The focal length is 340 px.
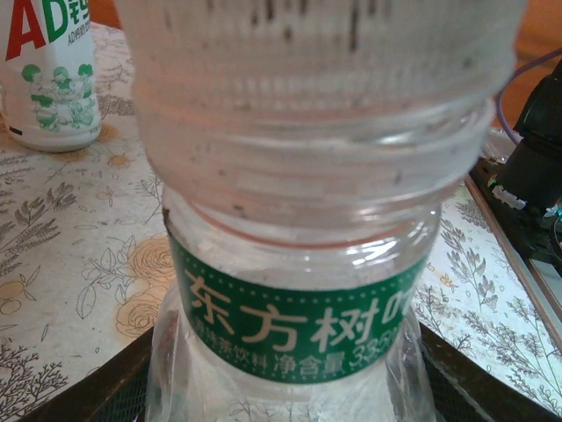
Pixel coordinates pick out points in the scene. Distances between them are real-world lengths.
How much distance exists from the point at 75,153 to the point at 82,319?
0.534ft

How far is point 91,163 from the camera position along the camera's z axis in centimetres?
26.9

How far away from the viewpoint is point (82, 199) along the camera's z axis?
23.5 cm

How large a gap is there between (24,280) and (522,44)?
73.4cm

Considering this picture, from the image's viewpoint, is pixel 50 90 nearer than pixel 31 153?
Yes

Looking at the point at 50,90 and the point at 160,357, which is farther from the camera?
the point at 50,90

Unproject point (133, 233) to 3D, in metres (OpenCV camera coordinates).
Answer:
(-0.096, 0.015, 0.221)

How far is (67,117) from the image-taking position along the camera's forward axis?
256 millimetres

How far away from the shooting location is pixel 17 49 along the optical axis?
222mm

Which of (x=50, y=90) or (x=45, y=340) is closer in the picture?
(x=45, y=340)

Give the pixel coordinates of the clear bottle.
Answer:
(307, 264)

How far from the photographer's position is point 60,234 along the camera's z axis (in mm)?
207

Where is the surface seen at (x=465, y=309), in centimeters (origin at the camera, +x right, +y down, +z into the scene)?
(12.9, 6.9, 23.7)

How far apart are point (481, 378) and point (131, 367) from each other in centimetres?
7.0

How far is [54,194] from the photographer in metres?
0.23

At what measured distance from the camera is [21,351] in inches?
5.89

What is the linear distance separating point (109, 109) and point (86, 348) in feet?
0.88

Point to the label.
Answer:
[298,325]

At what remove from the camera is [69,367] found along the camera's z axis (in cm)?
14.9
